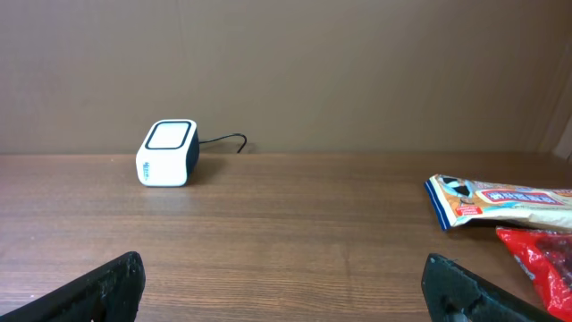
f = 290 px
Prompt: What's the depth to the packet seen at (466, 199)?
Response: About 40.2 centimeters.

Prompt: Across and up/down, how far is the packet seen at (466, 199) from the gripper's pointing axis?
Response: Right by 25.3 centimeters, down by 14.6 centimeters.

